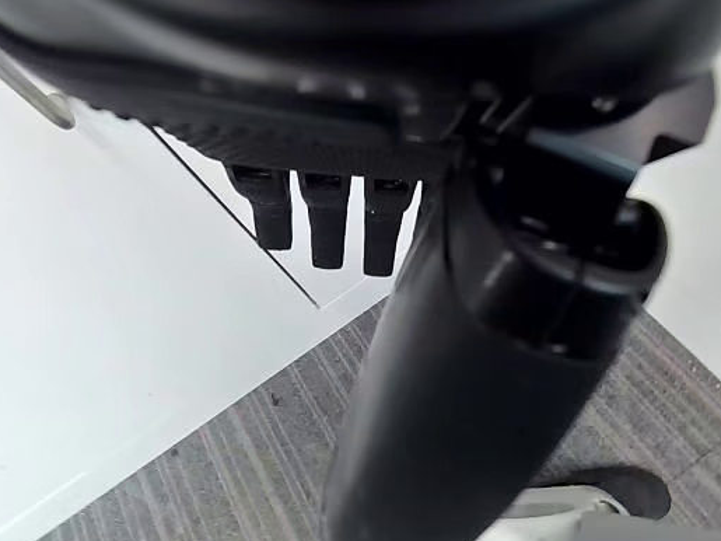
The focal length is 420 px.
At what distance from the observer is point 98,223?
1.341 feet

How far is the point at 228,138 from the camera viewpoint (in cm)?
6.9

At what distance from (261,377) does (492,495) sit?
68.8cm

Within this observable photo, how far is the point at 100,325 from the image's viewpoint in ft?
1.662

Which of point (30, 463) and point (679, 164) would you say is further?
point (30, 463)

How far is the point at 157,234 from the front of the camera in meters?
0.448

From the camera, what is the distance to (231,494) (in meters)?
0.669

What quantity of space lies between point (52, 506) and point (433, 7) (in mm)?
924

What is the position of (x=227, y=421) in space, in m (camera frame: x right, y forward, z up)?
(-0.219, 0.719, -0.250)

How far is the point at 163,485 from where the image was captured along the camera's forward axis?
0.702 m

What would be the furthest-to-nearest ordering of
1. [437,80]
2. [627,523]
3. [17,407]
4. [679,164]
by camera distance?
1. [17,407]
2. [679,164]
3. [627,523]
4. [437,80]

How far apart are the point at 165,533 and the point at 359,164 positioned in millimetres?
789

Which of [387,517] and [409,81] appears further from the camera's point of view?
[387,517]

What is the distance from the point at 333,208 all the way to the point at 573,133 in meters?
0.089

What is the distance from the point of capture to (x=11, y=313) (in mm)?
437

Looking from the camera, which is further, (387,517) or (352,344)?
(352,344)

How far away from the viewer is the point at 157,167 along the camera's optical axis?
15.51 inches

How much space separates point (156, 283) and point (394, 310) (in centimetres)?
49.3

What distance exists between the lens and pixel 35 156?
34.1 centimetres

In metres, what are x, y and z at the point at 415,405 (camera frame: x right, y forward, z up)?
(0.008, 0.061, -0.020)

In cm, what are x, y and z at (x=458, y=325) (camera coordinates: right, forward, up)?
(1.3, 5.4, -0.7)

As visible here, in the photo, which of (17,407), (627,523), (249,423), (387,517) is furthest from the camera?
(249,423)

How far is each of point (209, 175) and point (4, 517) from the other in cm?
66.8
